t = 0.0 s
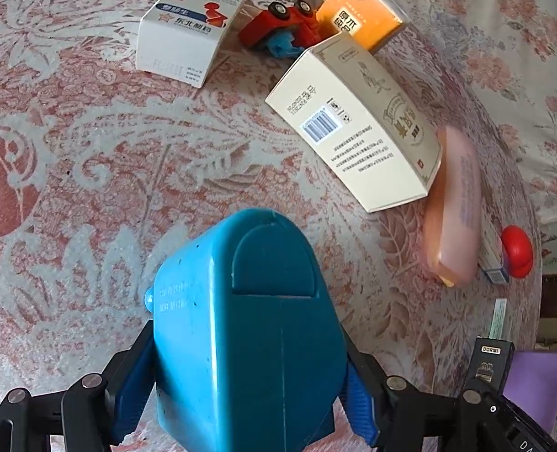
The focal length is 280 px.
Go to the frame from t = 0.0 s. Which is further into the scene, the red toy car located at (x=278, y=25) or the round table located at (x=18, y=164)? the red toy car
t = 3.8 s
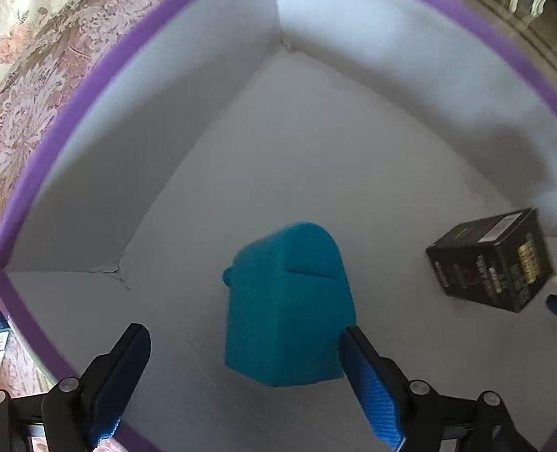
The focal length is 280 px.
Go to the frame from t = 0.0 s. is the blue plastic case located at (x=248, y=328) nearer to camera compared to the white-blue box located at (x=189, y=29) yes
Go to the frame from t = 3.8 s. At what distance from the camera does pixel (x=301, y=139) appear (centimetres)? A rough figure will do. 19 centimetres
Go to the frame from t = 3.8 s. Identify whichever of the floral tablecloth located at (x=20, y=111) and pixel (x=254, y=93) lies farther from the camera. the floral tablecloth located at (x=20, y=111)
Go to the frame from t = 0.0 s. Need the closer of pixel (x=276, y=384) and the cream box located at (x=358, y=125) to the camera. pixel (x=276, y=384)
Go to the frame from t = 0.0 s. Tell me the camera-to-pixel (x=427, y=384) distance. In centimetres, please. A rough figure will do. 18 centimetres
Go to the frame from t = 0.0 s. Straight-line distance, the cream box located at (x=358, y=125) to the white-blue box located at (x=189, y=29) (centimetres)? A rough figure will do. 9 centimetres
